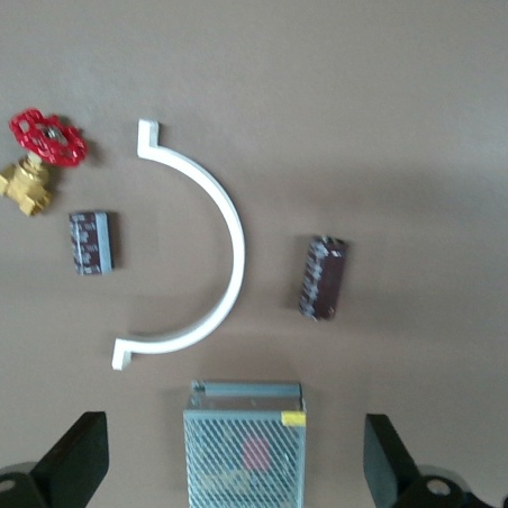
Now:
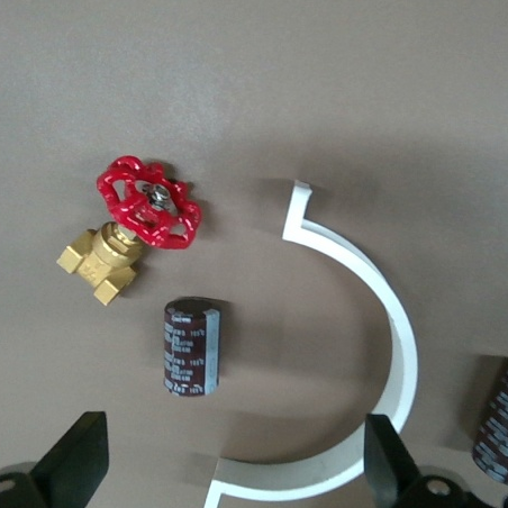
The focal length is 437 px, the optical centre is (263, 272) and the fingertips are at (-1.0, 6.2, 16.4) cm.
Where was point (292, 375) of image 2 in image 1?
[168, 263]
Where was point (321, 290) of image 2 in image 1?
[179, 197]
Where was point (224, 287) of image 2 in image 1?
[113, 201]
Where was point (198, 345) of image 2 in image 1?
[92, 236]
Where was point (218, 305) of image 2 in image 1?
[108, 213]
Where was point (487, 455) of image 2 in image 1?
[303, 302]
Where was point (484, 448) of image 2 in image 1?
[302, 299]
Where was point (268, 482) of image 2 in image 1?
[157, 338]
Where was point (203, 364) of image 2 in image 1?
[97, 250]
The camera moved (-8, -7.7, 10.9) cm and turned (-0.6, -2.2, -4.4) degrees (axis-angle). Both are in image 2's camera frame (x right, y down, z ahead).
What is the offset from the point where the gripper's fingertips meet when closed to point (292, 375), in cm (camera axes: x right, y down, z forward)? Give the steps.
In image 1: (168, 263)
Lens distortion: small
Corrected for the turn = (168, 263) rotated by (0.6, 2.2, 4.4) degrees = (187, 252)
Disparity in y = 252 − 375 = -123 px
Pixels from centre = 252 − 272 = -20 px
Depth = (focal length × move down − pixels from centre × move ahead) / disparity = (437 × (-7.7) − (-20) × 10.9) / (-123) = (-3364.9 − (-218)) / (-123) = -3146.9 / (-123) = 25.6 cm
Right of the camera = (x − centre x) × depth / focal length = (292 − 263) × 25.6 / 437 = 1.7 cm
Down from the camera = (y − centre y) × depth / focal length = (375 − 272) × 25.6 / 437 = 6.0 cm
From the fingertips = (right, down, depth) − fingertips = (1.7, 6.0, 25.6) − (-1.0, 6.2, 16.4) = (2.7, -0.2, 9.2) cm
Between the fingers? no
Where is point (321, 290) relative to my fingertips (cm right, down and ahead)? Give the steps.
In image 1: (179, 197)
Lens distortion: small
Corrected for the turn = (179, 197) rotated by (0.6, 2.2, 4.4) degrees = (202, 187)
Disparity in x = 202 − 321 = -119 px
Pixels from centre = 202 − 263 = -61 px
Depth = (focal length × move right − pixels from centre × move ahead) / disparity = (437 × (-8) − (-61) × 10.9) / (-119) = (-3496 − (-664.9)) / (-119) = -2831.1 / (-119) = 23.8 cm
Right of the camera = (x − centre x) × depth / focal length = (321 − 263) × 23.8 / 437 = 3.2 cm
Down from the camera = (y − centre y) × depth / focal length = (290 − 272) × 23.8 / 437 = 1.0 cm
From the fingertips = (right, down, depth) − fingertips = (3.2, 1.0, 23.8) − (-1.0, 6.2, 16.4) = (4.2, -5.2, 7.4) cm
Between the fingers? no
